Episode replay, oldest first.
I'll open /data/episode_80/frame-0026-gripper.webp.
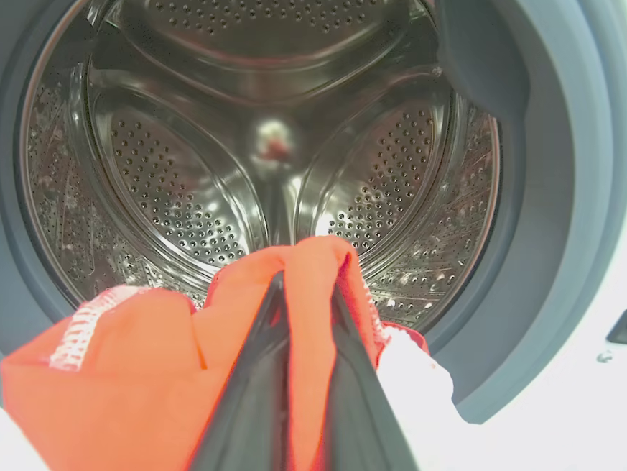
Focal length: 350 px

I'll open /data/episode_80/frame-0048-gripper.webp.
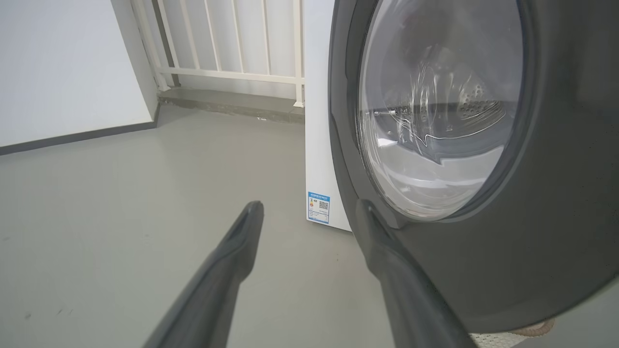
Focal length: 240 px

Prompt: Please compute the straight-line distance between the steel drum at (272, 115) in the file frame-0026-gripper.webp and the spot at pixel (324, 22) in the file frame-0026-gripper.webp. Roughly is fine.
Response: 0.13 m

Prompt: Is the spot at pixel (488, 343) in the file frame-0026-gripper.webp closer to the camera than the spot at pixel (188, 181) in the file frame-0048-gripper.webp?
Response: yes

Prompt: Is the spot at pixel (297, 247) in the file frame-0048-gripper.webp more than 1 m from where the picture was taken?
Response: no

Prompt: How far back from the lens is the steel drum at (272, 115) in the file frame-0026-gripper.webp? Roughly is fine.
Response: 0.47 m

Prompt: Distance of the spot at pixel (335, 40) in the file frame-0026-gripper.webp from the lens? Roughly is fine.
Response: 0.42 m

